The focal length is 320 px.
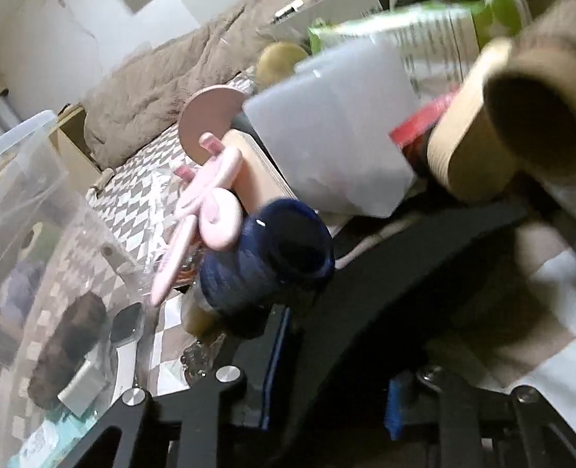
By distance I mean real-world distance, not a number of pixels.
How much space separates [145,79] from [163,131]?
195 mm

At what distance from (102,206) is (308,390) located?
80.4 centimetres

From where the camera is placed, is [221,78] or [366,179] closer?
[366,179]

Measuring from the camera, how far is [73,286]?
0.23 m

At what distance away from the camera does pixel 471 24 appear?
12.7 centimetres

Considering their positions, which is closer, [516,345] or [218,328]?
[516,345]

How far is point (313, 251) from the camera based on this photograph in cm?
15.3

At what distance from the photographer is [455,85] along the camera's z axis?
0.15m

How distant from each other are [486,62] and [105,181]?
39.35 inches

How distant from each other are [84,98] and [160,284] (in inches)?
49.50

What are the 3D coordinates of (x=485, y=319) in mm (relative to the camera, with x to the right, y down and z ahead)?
(85, 38, 115)

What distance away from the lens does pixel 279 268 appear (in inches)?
5.51

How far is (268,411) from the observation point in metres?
0.07

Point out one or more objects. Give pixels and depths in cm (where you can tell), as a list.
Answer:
- pink round mirror (211, 117)
- dark blue jar (274, 264): 14.0 cm
- translucent white box (341, 137): 14.0 cm

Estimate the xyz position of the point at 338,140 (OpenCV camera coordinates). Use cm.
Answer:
(2.3, -4.3, 14.2)

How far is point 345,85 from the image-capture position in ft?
0.45

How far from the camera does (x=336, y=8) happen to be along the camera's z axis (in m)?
0.44

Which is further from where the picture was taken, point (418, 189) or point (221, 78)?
point (221, 78)
